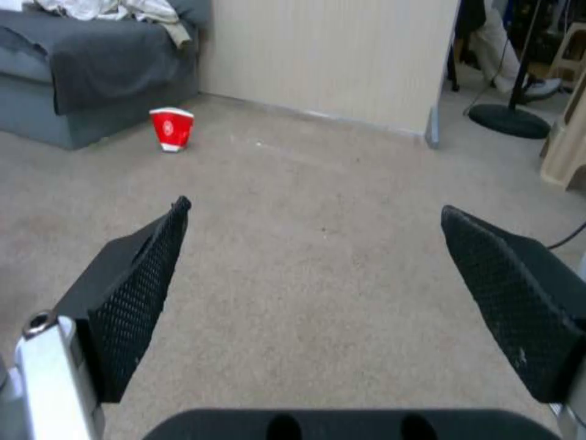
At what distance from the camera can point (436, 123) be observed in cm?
128.5

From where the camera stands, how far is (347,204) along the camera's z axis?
0.862 metres

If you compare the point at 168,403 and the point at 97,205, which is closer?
the point at 168,403

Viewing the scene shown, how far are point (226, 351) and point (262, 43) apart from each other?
123.4cm

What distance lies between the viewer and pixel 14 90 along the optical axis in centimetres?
96.2

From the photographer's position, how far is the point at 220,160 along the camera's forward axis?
3.356 ft

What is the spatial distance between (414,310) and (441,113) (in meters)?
1.377

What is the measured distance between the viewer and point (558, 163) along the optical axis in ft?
3.485

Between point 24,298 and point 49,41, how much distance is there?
0.619 metres

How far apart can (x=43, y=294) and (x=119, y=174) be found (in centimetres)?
42.1

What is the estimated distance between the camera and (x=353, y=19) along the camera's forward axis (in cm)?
128.0

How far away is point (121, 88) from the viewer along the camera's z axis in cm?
106.4

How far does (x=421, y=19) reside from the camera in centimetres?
121.2

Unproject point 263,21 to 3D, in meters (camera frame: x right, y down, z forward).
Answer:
(-0.144, -0.708, 1.382)

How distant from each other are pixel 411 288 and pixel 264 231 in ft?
1.144

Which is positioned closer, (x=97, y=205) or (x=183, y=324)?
(x=183, y=324)

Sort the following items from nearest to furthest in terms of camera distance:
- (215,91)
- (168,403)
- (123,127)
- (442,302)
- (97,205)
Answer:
(168,403) → (442,302) → (97,205) → (123,127) → (215,91)

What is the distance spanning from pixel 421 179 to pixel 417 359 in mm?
642

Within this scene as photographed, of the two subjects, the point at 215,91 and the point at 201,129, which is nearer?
the point at 201,129

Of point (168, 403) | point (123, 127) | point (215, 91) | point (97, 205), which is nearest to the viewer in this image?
point (168, 403)

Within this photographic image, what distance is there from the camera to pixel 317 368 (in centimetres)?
46.7

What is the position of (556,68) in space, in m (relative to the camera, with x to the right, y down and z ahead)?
(2.610, -1.161, 2.926)

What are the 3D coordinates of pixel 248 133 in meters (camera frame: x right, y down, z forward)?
(-0.186, -0.274, 1.216)
